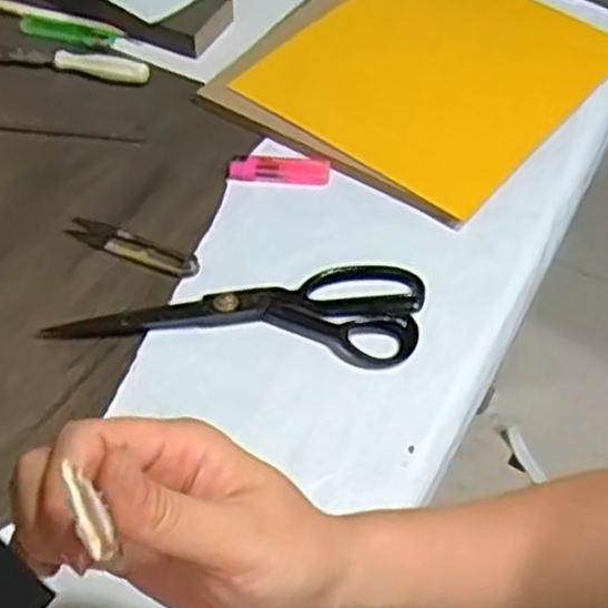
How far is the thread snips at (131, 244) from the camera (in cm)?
59.8
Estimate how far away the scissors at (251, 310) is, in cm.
57.0
